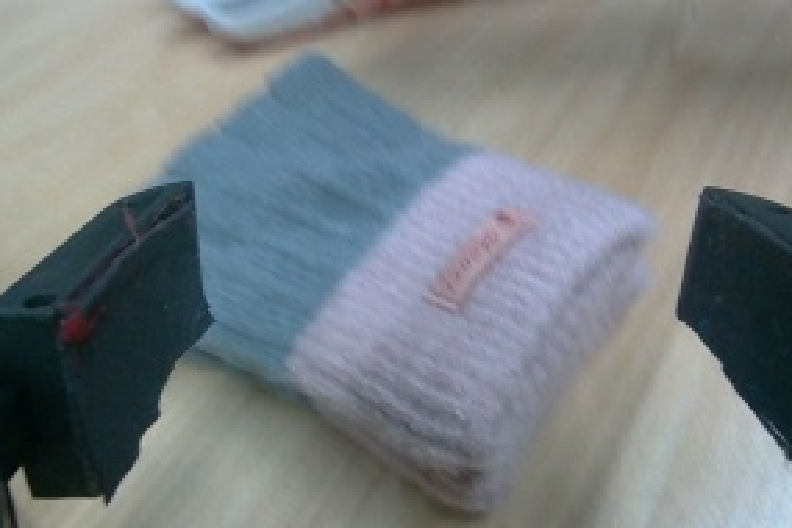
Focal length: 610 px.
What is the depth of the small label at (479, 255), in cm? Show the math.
True size: about 2.9 cm
Endpoints: (438, 304), (518, 211)
Size in the image = sqrt((518 - 438)^2 + (304 - 211)^2) = 123 px
Distance from the camera = focal length * true size / size in the image = 610 * 2.9 / 123 = 14.4 cm
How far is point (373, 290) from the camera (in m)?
0.14
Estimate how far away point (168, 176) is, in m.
0.22
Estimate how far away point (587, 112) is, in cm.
22.4
